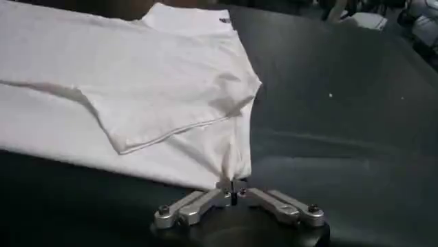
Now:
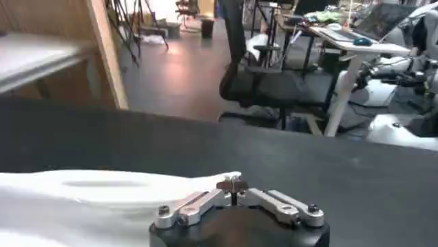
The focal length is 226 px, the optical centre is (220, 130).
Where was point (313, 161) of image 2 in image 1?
[298, 30]
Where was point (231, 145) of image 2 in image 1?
[238, 17]
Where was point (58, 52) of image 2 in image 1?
out of view
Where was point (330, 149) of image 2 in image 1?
[312, 25]
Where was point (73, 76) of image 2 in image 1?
out of view
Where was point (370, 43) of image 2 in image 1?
out of view
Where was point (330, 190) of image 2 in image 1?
[307, 43]
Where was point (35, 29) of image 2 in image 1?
out of view
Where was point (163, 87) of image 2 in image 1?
hidden
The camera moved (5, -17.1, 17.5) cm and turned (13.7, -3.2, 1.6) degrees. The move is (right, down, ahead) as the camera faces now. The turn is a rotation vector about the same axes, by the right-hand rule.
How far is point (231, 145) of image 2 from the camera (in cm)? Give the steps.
Same point in image 1: (238, 17)
Lens distortion: small
Corrected for the turn = (238, 17) rotated by (-13.7, 3.2, -1.6) degrees = (247, 77)
Disparity in y = 77 - 145 = -68 px
Pixels from centre = 77 - 130 = -53 px
Depth = (focal length * move down - pixels from centre * move ahead) / disparity = (226 * (-17.1) - (-53) * 17.5) / (-68) = (-3864.6 - (-927.5)) / (-68) = -2937.1 / (-68) = 43.2 cm
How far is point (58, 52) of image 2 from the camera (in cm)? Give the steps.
Same point in image 1: out of view, so can't triangulate
Depth ~ 91.7 cm
